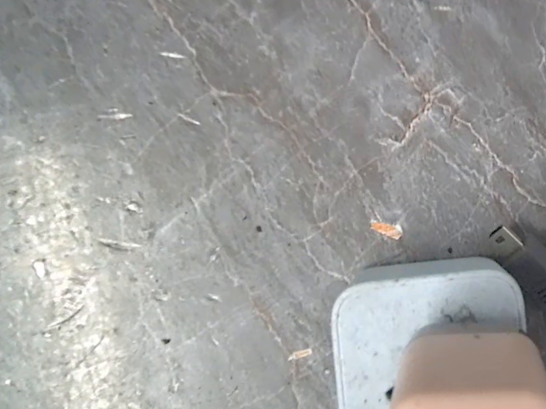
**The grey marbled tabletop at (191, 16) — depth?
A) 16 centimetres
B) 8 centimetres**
A

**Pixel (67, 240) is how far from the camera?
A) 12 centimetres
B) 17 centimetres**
B

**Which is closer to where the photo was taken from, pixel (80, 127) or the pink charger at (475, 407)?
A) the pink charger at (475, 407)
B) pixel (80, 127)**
A

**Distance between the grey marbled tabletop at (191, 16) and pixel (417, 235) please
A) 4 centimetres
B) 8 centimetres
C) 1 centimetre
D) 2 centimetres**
B

